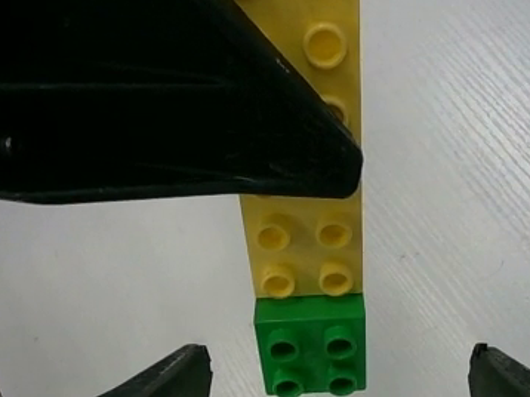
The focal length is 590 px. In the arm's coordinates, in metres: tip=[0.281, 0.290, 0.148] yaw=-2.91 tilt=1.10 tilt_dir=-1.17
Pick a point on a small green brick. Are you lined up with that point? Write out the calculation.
Small green brick: at (310, 337)
Where the gripper would land, going straight down: (353, 361)
Gap right in the picture ≈ -0.010 m
Gap up in the picture ≈ 0.006 m
Picture right, in the arm's axes = (cos(yaw), sin(yaw)) = (cos(-2.91), sin(-2.91)) = (-0.973, -0.230)
Picture up, in the arm's axes = (-sin(yaw), cos(yaw)) = (0.230, -0.973)
Move = gap right · picture right + gap up · picture up = -0.010 · (-0.973, -0.230) + 0.006 · (0.230, -0.973) = (0.011, -0.004) m
Target = tip + move = (0.281, 0.290) + (0.011, -0.004) = (0.292, 0.286) m
Length of the move = √(0.011² + (-0.004)²) = 0.012 m
Lined up (within 0.02 m)? 0.012 < 0.02, so yes
